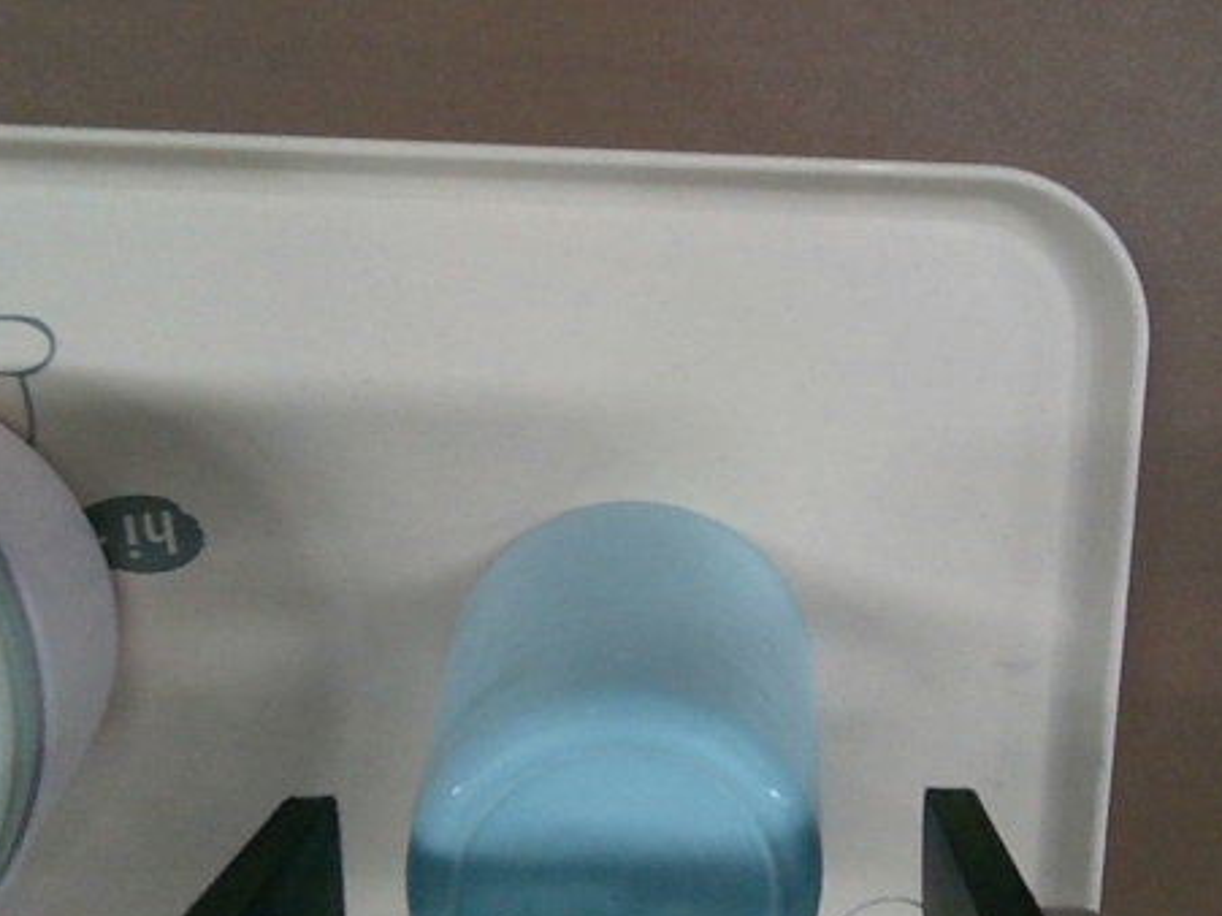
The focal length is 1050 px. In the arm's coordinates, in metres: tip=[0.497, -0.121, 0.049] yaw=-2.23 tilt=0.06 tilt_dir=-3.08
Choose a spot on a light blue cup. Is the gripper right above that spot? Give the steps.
Light blue cup: at (613, 836)
Spot straight below the gripper: (636, 818)
Error right in the image ≈ -0.002 m
Error up in the image ≈ 0.015 m
Image right, in the arm's axes = (cos(yaw), sin(yaw)) = (cos(-2.23), sin(-2.23)) = (-0.612, -0.790)
Image up, in the arm's axes = (-sin(yaw), cos(yaw)) = (0.790, -0.612)
Move = error right × image right + error up × image up = -0.002 × (-0.612, -0.790) + 0.015 × (0.790, -0.612) = (0.013, -0.008) m
Goal = tip + move = (0.497, -0.121) + (0.013, -0.008) = (0.510, -0.129) m
Distance to move = √(0.013² + (-0.008)²) = 0.015 m
Lined up (within 0.02 m)? 0.015 < 0.02, so yes
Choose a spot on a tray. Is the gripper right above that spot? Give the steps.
Tray: at (310, 367)
Spot straight below the gripper: (636, 818)
Error right in the image ≈ -0.064 m
Error up in the image ≈ 0.068 m
Image right, in the arm's axes = (cos(yaw), sin(yaw)) = (cos(-2.23), sin(-2.23)) = (-0.612, -0.790)
Image up, in the arm's axes = (-sin(yaw), cos(yaw)) = (0.790, -0.612)
Move = error right × image right + error up × image up = -0.064 × (-0.612, -0.790) + 0.068 × (0.790, -0.612) = (0.093, 0.009) m
Goal = tip + move = (0.497, -0.121) + (0.093, 0.009) = (0.590, -0.112) m
Distance to move = √(0.093² + 0.009²) = 0.093 m
Lined up (within 0.02 m)? 0.093 ≥ 0.02, so no
